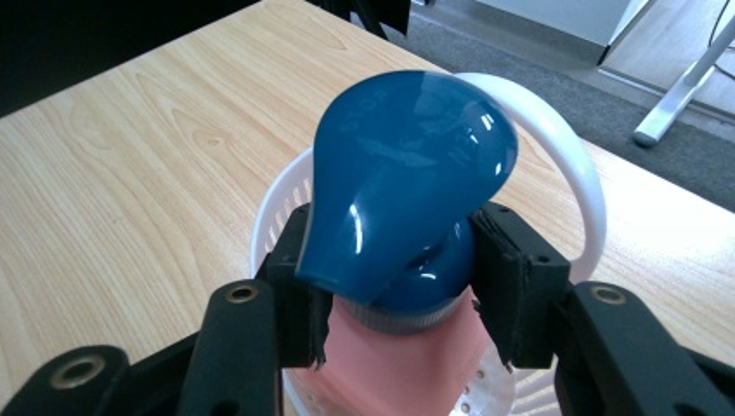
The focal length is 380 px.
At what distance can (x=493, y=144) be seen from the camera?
6.5 centimetres

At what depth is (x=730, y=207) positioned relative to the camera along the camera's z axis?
3.236ft

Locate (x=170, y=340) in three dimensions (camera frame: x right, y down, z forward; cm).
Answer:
(-11.0, 7.5, 21.1)

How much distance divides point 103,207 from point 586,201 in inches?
11.81

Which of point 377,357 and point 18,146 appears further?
point 18,146

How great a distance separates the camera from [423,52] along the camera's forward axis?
1436 millimetres

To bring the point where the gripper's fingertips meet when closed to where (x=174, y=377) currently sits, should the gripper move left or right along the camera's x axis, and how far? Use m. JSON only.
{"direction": "left", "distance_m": 0.042}

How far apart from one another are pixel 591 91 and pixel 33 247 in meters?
1.481

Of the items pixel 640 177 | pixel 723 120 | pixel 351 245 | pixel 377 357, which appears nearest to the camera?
pixel 351 245

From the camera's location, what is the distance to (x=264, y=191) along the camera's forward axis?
273mm

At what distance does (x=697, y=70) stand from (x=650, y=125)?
0.293m

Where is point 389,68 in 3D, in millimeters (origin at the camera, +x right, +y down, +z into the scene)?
(21, -132, 357)

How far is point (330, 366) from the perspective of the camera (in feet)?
0.307

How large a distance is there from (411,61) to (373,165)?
0.332 metres

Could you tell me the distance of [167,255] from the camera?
24.3 cm

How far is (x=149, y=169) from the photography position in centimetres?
28.9

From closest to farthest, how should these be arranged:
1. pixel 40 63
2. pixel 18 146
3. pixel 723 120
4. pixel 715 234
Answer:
1. pixel 715 234
2. pixel 18 146
3. pixel 40 63
4. pixel 723 120

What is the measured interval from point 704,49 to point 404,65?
1.604 meters

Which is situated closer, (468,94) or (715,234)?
(468,94)

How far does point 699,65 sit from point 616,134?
1.199 ft

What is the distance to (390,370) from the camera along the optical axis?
3.45 inches

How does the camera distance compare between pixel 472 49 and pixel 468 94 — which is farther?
pixel 472 49

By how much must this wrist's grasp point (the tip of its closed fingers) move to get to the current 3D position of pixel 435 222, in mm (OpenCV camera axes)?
(3, -4, -49)

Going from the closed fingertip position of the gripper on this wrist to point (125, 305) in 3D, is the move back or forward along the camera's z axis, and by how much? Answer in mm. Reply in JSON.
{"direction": "forward", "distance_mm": 111}

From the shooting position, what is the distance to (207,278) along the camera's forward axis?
0.233 metres

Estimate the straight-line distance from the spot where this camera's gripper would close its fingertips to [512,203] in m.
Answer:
0.176

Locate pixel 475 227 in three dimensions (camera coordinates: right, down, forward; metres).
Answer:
(0.026, 0.005, 0.091)
